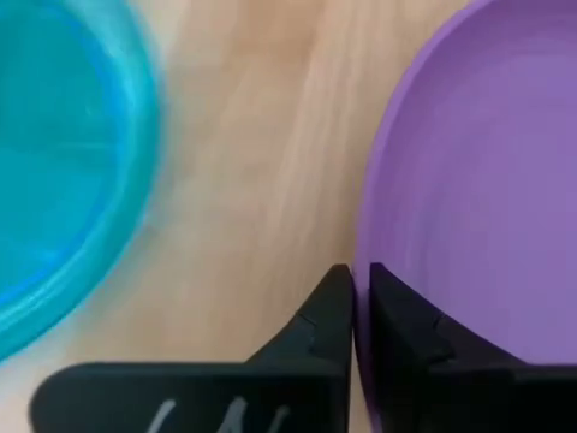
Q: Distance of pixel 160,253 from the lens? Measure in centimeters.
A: 12.8 centimeters
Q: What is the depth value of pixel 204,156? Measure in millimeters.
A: 133 millimeters
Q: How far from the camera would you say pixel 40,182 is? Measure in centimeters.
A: 12.9 centimeters
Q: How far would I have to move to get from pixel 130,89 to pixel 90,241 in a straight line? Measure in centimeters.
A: 5.1 centimeters
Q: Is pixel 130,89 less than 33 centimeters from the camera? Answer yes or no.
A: Yes
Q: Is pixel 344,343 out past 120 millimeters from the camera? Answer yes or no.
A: No
